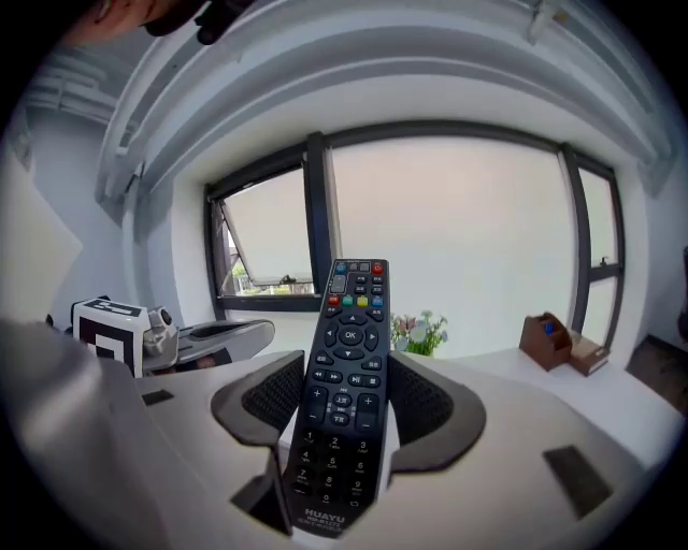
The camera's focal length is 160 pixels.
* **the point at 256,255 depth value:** 1177mm
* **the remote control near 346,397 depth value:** 87mm
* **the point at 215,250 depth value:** 994mm
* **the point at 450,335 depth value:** 745mm
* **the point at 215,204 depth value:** 954mm
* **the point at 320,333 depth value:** 107mm
